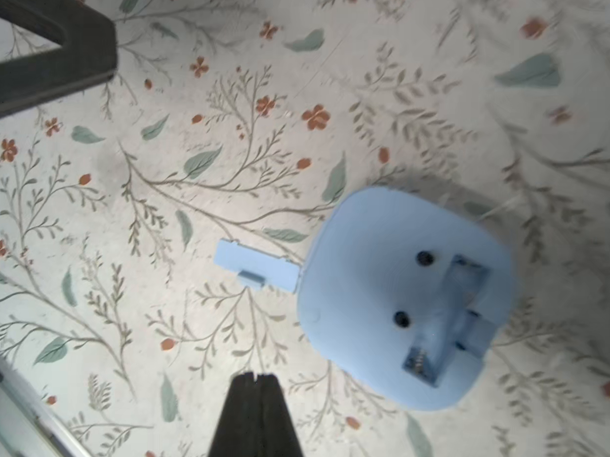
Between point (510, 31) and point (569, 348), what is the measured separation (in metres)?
0.169

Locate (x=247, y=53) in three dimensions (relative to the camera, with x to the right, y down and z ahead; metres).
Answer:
(-0.042, -0.117, 0.225)

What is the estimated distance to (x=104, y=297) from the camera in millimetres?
233

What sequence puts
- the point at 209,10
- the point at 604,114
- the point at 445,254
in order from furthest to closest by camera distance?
the point at 209,10 → the point at 604,114 → the point at 445,254

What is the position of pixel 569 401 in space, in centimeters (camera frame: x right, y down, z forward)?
(13.6, 8.3, 20.3)

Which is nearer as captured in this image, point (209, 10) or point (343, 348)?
point (343, 348)

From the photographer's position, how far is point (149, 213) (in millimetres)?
231

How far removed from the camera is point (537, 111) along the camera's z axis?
0.677 ft

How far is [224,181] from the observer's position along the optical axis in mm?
225

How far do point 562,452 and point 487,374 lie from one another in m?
0.047

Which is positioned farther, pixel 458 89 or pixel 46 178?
pixel 46 178

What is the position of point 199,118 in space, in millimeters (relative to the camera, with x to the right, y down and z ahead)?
(-77, -75, 228)

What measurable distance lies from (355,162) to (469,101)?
0.073m

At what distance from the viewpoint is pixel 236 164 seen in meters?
0.225

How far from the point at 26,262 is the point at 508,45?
14.49 inches

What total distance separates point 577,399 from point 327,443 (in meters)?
0.135

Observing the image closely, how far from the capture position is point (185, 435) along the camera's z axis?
0.737 feet

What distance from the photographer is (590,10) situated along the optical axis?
204 mm

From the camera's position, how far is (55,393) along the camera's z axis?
23.6cm

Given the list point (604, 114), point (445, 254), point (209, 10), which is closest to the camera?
point (445, 254)

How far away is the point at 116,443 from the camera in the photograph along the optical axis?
0.230 meters

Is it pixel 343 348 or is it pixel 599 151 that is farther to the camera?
pixel 599 151

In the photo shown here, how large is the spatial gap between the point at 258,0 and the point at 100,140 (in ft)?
0.511
